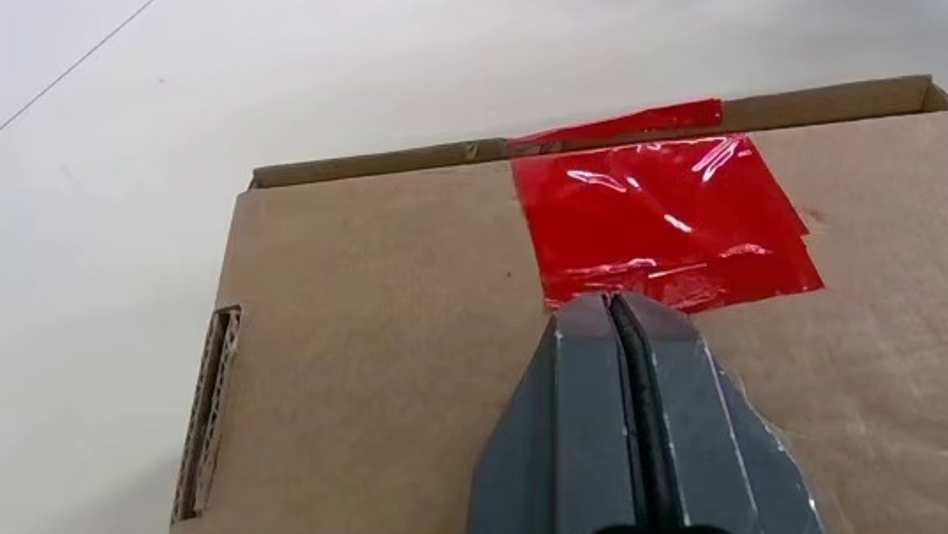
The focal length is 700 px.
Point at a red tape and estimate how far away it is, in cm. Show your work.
Location: (665, 215)
Opposite edges: (533, 244), (795, 211)
Size in pixels = sqrt((795 - 533)^2 + (244 - 211)^2) = 264 px
Real size ≈ 4.6 cm
Depth = focal length * real size / size in pixels = 700 * 4.6 / 264 = 12.2 cm
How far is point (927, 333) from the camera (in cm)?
10.4
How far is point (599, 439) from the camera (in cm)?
6.3
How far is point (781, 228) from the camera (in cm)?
12.0
